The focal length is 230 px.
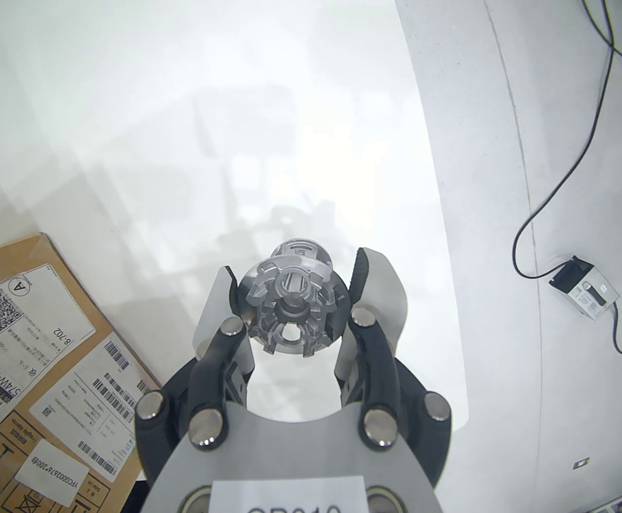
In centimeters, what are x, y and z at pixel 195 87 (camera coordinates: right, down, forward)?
(-7.0, -11.1, 15.1)

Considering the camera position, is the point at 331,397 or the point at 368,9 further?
the point at 331,397

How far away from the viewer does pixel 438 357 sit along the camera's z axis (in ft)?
0.767

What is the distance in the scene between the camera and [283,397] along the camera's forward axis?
26.3 centimetres

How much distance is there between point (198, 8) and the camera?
133 mm

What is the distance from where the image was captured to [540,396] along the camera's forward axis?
970 mm

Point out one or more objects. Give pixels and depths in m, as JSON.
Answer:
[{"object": "white table", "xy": [243, 121], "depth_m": 0.158}]

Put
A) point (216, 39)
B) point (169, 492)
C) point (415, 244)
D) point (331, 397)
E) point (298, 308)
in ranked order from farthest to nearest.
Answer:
1. point (331, 397)
2. point (415, 244)
3. point (216, 39)
4. point (298, 308)
5. point (169, 492)

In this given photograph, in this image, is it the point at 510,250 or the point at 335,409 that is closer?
the point at 335,409

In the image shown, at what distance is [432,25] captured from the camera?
0.563 meters

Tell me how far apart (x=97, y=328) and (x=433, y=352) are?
1.069 feet

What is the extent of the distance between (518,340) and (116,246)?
127.2 centimetres

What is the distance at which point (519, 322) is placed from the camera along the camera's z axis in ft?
2.767

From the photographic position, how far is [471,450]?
111.8 centimetres

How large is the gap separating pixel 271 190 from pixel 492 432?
161.0 centimetres

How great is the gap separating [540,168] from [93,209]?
1045 millimetres

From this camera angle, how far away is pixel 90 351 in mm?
203

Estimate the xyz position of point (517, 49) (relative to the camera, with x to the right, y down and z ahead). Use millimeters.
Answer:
(603, -567, 560)
